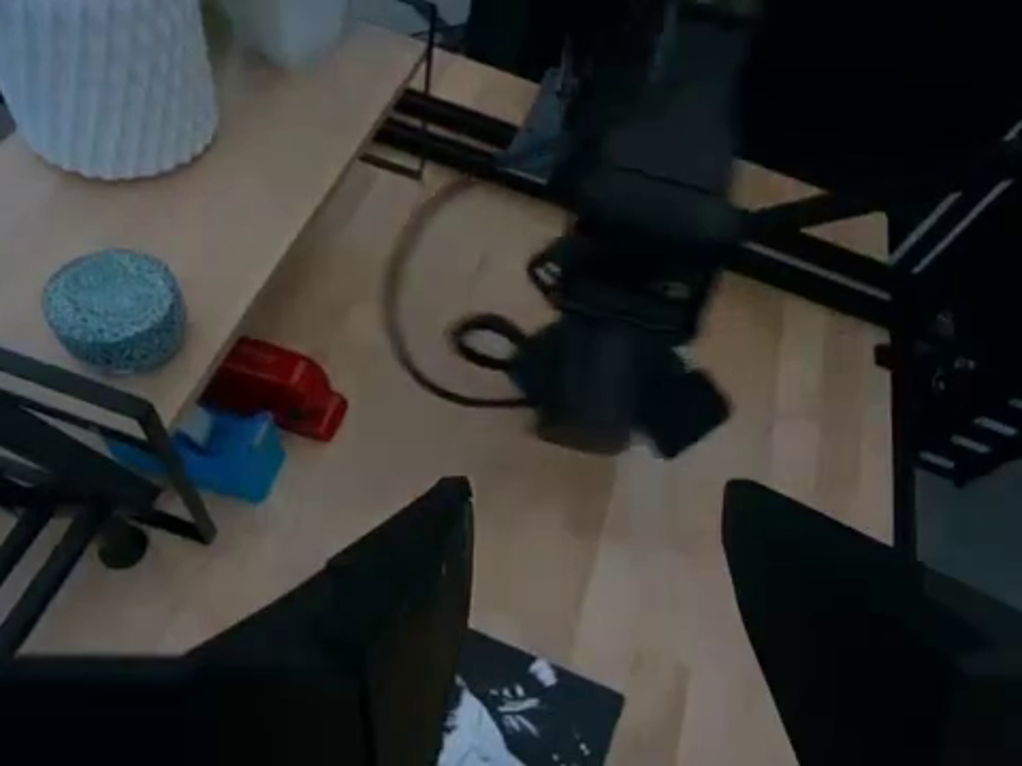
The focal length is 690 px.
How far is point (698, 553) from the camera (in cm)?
54.8
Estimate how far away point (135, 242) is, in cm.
41.5
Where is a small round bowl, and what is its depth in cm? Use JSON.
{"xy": [112, 295], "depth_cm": 34.5}
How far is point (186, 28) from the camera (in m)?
0.387
